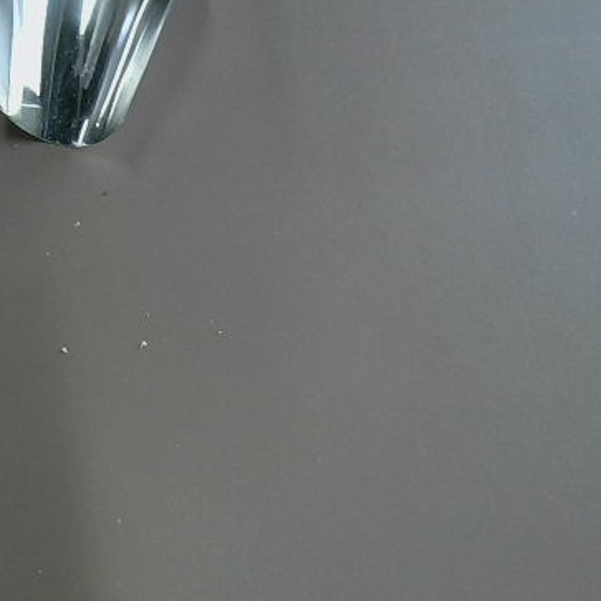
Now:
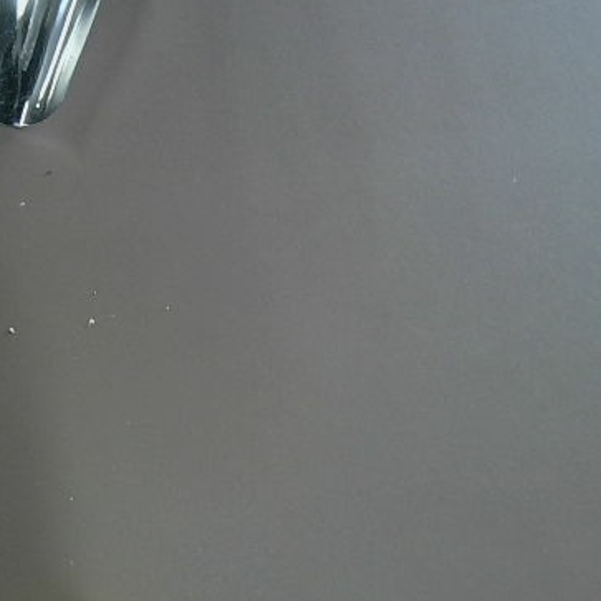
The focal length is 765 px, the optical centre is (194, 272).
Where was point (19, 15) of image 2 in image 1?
[80, 35]
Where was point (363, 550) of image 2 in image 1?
[410, 581]
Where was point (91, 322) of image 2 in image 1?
[144, 344]
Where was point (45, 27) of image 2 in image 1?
[106, 47]
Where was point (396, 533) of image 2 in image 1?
[444, 566]
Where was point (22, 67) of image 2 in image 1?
[83, 85]
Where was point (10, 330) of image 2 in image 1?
[62, 349]
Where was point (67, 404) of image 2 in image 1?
[117, 425]
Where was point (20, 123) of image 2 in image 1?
[78, 143]
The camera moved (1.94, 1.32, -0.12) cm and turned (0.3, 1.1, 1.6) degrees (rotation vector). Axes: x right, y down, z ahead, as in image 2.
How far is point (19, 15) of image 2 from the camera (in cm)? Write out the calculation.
Same point in image 1: (80, 35)
Lens distortion: small
Corrected for the turn = (80, 35) rotated by (-0.3, -1.1, -1.6) degrees = (59, 42)
Parallax in x = 59 - 19 = 40 px
Pixels from centre = 59 - 194 = -135 px
Depth = (focal length × move right - pixels from centre × move ahead) / parallax = (765 × 1.94 - (-135) × (-0.12)) / 40 = (1484.1 - 16.2) / 40 = 1467.9 / 40 = 36.7 cm
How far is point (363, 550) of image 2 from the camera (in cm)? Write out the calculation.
Same point in image 1: (410, 581)
Lens distortion: small
Corrected for the turn = (410, 581) rotated by (-0.3, -1.1, -1.6) degrees = (403, 578)
Parallax in x = 403 - 363 = 40 px
Pixels from centre = 403 - 194 = 209 px
Depth = (focal length × move right - pixels from centre × move ahead) / parallax = (765 × 1.94 - 209 × (-0.12)) / 40 = (1484.1 - (-25.08)) / 40 = 1509.18 / 40 = 37.7 cm
